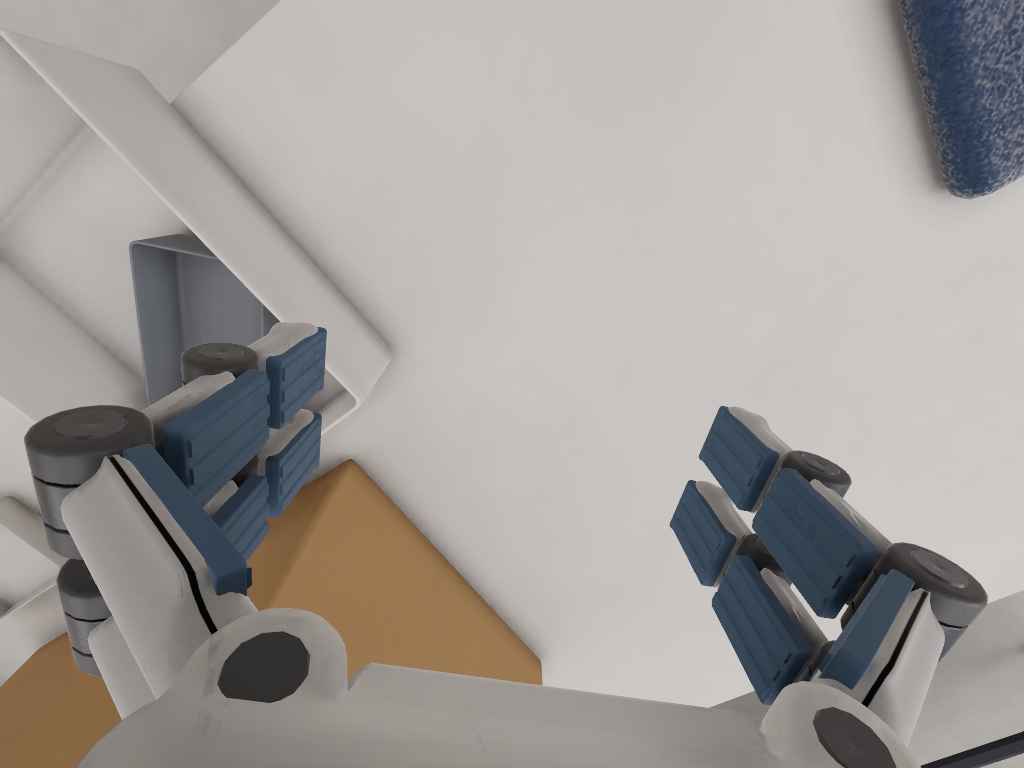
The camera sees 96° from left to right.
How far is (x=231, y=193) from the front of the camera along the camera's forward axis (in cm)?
46.9

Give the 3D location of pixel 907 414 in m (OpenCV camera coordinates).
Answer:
(0.523, 0.040, 0.616)

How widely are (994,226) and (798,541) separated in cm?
66.8

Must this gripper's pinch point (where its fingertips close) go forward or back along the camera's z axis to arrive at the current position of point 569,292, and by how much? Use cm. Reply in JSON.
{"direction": "forward", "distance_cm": 40.2}

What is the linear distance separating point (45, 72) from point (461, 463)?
0.53m

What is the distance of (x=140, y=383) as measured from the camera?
580 mm

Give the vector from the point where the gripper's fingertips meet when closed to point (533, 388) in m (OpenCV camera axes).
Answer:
(0.027, -0.011, 0.452)

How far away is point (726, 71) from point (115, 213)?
0.66m

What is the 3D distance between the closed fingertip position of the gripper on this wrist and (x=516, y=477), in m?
0.52

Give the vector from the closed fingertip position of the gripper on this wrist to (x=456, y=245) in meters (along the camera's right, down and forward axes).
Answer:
(-0.064, -0.174, 0.381)

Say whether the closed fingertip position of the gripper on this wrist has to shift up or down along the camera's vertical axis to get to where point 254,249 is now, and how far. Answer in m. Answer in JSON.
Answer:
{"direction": "up", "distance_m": 0.145}

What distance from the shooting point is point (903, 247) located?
530mm

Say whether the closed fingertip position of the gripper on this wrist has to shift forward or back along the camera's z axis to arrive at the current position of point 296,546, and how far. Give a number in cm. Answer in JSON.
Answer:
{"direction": "forward", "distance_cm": 33.8}

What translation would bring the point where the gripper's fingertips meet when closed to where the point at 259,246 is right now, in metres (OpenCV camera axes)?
(-0.249, -0.151, 0.309)

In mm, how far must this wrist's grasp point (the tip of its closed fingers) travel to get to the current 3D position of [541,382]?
451

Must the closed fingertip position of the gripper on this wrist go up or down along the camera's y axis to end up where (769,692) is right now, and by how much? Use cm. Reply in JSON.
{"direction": "down", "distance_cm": 5.3}

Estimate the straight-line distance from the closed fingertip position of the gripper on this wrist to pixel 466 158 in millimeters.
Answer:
432

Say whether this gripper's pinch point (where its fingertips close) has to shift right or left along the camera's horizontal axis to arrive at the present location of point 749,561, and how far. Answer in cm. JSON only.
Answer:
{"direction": "right", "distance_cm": 6.2}

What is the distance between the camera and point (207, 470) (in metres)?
0.09

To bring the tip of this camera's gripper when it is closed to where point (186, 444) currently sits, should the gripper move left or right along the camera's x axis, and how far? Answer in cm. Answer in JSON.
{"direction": "left", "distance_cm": 5.6}
